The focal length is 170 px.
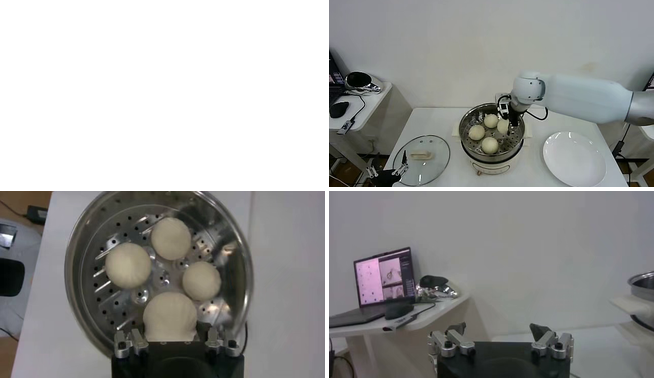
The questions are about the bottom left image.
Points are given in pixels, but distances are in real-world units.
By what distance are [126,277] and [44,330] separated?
0.279 meters

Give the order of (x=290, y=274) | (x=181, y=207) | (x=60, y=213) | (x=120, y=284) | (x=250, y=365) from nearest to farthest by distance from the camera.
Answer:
1. (x=120, y=284)
2. (x=181, y=207)
3. (x=60, y=213)
4. (x=250, y=365)
5. (x=290, y=274)

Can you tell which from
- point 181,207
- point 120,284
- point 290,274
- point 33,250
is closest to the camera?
point 120,284

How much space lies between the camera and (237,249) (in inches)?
11.71

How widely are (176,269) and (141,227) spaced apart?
0.104 meters

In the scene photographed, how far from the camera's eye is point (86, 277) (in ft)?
0.908

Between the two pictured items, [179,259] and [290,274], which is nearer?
[179,259]

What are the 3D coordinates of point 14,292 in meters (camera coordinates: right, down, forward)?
(-0.698, 0.022, 0.771)

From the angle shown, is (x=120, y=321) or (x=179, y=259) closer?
(x=120, y=321)

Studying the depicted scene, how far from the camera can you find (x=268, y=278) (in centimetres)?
56.8

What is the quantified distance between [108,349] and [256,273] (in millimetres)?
516

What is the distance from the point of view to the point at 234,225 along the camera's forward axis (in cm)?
28.9

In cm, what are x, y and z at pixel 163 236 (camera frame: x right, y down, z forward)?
(0.0, -8.9, 29.1)

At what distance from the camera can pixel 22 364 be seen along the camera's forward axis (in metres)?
0.368

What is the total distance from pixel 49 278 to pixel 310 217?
2.939ft

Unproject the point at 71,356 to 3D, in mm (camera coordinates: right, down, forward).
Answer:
(-220, 164, 396)

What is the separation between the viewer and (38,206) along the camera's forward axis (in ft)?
3.268

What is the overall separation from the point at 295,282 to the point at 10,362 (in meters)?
1.504

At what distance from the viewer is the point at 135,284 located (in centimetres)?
26.7

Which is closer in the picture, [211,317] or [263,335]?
[211,317]

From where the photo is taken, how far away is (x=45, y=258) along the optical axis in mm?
398

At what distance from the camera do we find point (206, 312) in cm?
33.4

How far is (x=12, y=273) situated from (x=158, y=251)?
2.747ft
